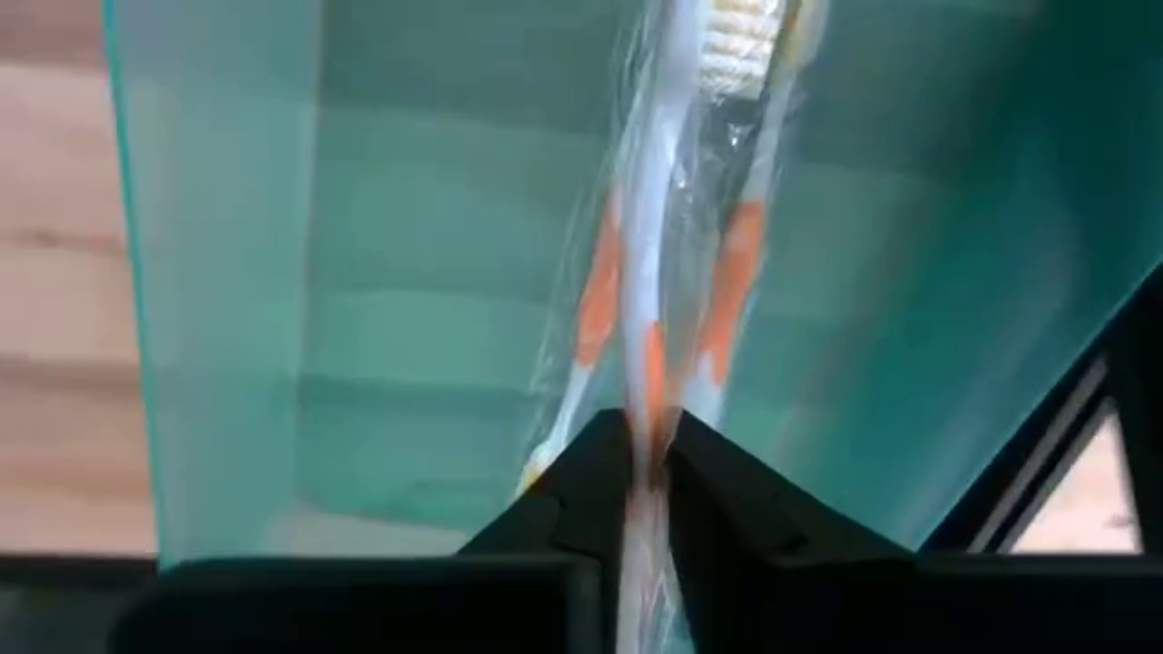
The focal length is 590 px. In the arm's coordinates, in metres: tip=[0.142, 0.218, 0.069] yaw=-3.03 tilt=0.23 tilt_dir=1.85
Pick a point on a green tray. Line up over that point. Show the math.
Green tray: pixel (364, 327)
Going straight down, the gripper lands at: (617, 240)
Offset right in the picture ~ -0.081 m
Offset up in the picture ~ -0.027 m
Picture right, in the arm's axes = (cos(yaw), sin(yaw)) = (cos(-3.03), sin(-3.03)) = (-0.994, -0.111)
Picture up, in the arm's axes = (-sin(yaw), cos(yaw)) = (0.111, -0.994)
Move = offset right * picture right + offset up * picture up = -0.081 * (-0.994, -0.111) + (-0.027) * (0.111, -0.994) = (0.078, 0.036) m
Target = tip + move = (0.142, 0.218) + (0.078, 0.036) = (0.220, 0.254) m
Distance to move = sqrt(0.078**2 + 0.036**2) = 0.086 m
Lined up to begin with (within 0.02 m)? 0.086 >= 0.02, so no
